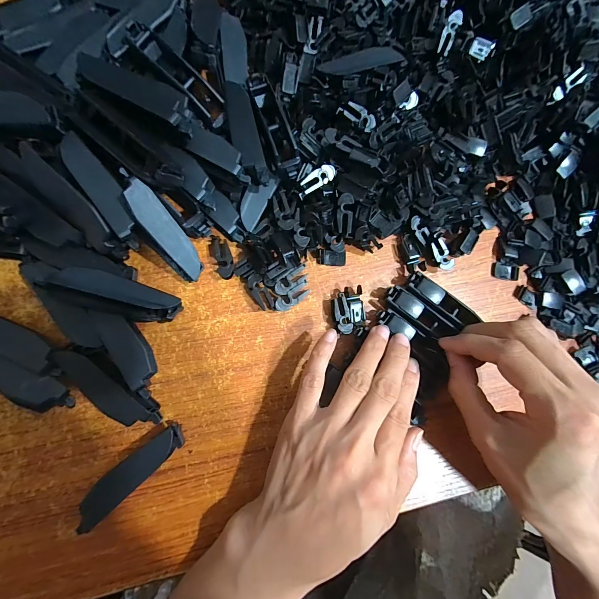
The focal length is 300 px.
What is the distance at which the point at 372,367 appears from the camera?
0.593 ft

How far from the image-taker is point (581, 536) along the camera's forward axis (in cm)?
15.3

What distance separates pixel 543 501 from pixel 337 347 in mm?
134

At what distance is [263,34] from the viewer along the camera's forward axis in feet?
0.738

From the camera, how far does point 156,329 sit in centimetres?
20.2

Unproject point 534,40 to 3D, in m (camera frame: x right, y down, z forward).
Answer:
(0.172, -0.190, 0.217)

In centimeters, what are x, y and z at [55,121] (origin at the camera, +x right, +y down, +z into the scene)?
(-13.6, -10.0, 16.5)

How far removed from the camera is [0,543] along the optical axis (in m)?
0.176

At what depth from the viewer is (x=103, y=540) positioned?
0.602 feet

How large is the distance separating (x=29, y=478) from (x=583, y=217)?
441 millimetres

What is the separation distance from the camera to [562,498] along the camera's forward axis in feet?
0.473

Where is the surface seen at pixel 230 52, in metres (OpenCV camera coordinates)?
(-0.050, -0.177, 0.212)

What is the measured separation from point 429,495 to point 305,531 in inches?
4.36

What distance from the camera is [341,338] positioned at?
0.217m

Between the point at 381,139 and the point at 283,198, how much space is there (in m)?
0.080

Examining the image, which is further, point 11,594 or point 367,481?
point 11,594

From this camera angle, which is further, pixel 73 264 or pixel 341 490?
pixel 73 264

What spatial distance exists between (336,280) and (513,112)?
19.2 centimetres

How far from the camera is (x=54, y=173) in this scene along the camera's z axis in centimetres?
16.3

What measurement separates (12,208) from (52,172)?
28mm

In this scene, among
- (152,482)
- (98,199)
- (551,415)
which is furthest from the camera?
(152,482)

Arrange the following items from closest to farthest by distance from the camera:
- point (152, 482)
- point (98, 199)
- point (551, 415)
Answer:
point (551, 415)
point (98, 199)
point (152, 482)
